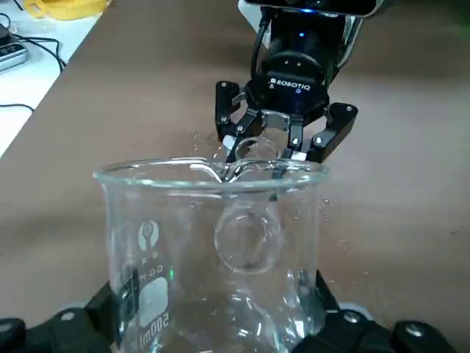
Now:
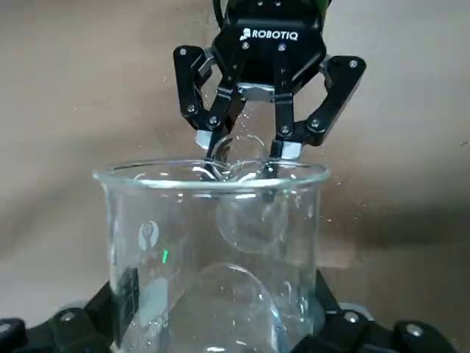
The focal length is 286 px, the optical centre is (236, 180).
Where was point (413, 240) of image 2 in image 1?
[413, 313]
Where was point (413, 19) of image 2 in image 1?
[406, 131]
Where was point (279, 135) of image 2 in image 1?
moved
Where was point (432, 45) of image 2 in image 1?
[422, 152]
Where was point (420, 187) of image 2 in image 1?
[418, 264]
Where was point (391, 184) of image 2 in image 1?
[391, 257]
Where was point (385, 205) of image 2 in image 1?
[386, 275]
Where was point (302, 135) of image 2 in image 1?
moved
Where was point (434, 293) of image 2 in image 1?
out of view
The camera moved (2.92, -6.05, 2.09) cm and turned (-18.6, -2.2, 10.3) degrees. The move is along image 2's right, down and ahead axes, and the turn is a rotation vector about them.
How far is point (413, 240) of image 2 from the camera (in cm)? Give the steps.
Same point in image 1: (413, 313)
Lens distortion: small
With the camera's turn undone = (413, 313) rotated by (18.6, 2.2, -10.3) degrees = (427, 182)
Disparity in y = 182 - 240 = -58 px
Pixels from centre = 182 - 180 = 2 px
Depth = (focal length × move down - pixels from centre × move ahead) / disparity = (286 × (-6.05) - 2 × 2.09) / (-58) = (-1730.3 - 4.18) / (-58) = -1734.48 / (-58) = 29.9 cm
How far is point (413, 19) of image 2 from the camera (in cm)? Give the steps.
Same point in image 1: (406, 131)
Lens distortion: small
With the camera's turn undone = (406, 131) rotated by (18.6, 2.2, -10.3) degrees = (424, -15)
Disparity in y = -15 - 19 = -34 px
Pixels from centre = -15 - 180 = -195 px
Depth = (focal length × move down - pixels from centre × move ahead) / disparity = (286 × (-6.05) - (-195) × 2.09) / (-34) = (-1730.3 - (-407.55)) / (-34) = -1322.75 / (-34) = 38.9 cm
